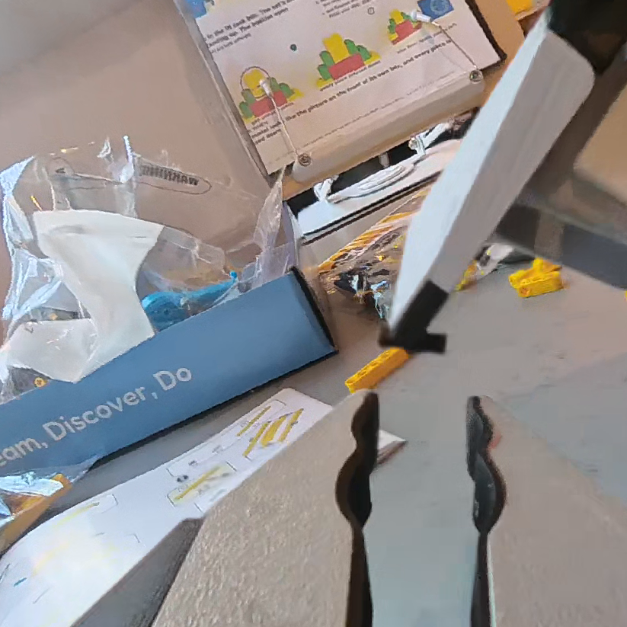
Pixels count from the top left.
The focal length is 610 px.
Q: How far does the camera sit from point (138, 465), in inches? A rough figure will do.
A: Approx. 15 inches
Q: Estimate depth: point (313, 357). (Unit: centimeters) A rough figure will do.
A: Approx. 39 centimeters
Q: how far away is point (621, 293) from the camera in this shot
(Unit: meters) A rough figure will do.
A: Approx. 0.28 meters
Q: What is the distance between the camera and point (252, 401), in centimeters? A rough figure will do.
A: Approx. 38 centimeters
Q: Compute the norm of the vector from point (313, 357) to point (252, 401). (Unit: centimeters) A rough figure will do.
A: Approx. 5 centimeters
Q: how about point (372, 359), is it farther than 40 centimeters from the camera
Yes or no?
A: No
